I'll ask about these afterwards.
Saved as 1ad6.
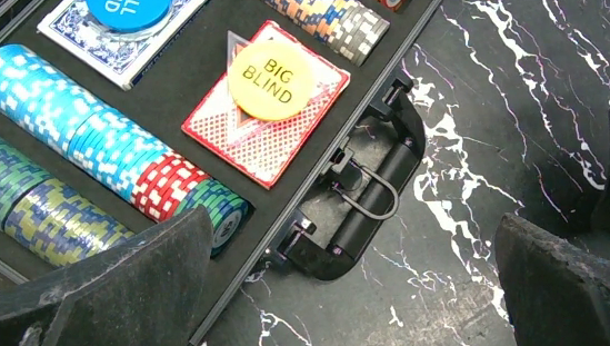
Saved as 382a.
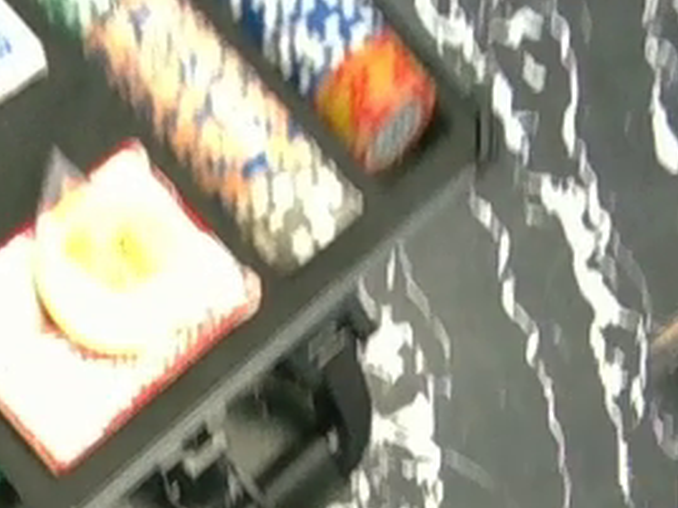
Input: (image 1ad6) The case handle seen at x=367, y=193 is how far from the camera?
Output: 33.4 cm, roughly.
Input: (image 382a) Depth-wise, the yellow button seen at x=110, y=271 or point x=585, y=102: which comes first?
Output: Pretty sure it's the yellow button seen at x=110, y=271.
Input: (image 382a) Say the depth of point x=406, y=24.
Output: Looks like 43.0 cm.
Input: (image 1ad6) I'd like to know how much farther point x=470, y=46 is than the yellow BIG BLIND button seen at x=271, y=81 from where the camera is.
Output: Around 10.1 cm deeper.
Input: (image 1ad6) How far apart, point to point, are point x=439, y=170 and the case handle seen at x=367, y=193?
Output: My estimate is 7.1 cm.
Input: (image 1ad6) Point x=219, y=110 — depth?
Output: It's about 29.9 cm away.
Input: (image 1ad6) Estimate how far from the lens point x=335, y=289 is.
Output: Maybe 34.3 cm.
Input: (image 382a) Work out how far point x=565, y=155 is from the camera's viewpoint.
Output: I'd say 50.2 cm.
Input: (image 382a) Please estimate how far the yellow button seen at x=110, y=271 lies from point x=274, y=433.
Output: Straight line: 11.6 cm.
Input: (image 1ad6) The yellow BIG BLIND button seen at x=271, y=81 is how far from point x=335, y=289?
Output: Looks like 15.3 cm.
